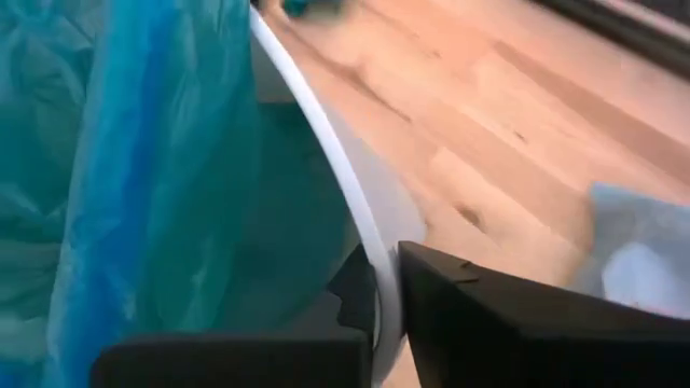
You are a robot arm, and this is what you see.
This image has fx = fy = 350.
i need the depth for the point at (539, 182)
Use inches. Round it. 14
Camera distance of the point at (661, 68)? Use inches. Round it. 13
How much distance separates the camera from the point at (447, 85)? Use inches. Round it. 16
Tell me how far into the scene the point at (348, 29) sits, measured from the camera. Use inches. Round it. 18
